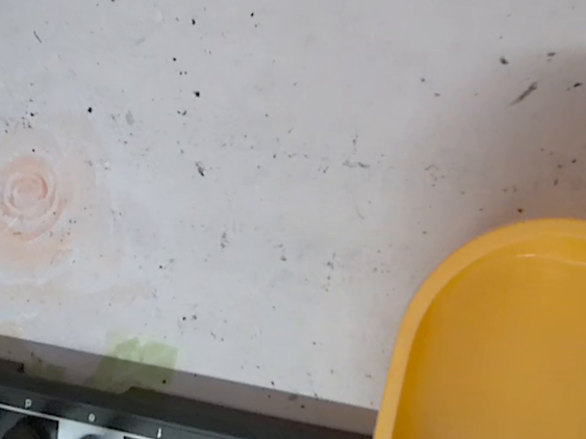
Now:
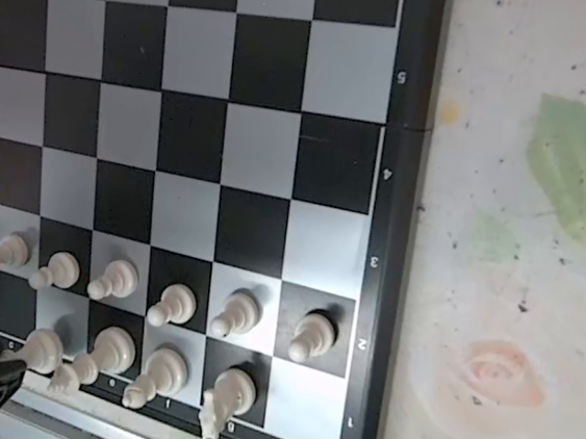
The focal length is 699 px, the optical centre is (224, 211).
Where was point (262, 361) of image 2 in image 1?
out of view
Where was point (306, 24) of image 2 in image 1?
out of view
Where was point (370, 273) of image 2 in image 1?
out of view
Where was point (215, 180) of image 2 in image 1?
out of view
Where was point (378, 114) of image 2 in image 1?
out of view
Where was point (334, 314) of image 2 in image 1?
out of view
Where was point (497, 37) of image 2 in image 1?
out of view
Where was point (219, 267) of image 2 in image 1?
out of view
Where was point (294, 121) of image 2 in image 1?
out of view
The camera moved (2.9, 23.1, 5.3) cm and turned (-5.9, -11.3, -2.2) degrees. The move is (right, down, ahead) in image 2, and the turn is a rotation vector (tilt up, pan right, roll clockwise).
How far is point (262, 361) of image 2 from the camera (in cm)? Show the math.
In image 1: out of view, so can't triangulate
Depth ≈ 29.6 cm
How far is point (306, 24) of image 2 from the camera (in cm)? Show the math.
In image 1: out of view, so can't triangulate
Depth ≈ 26.4 cm
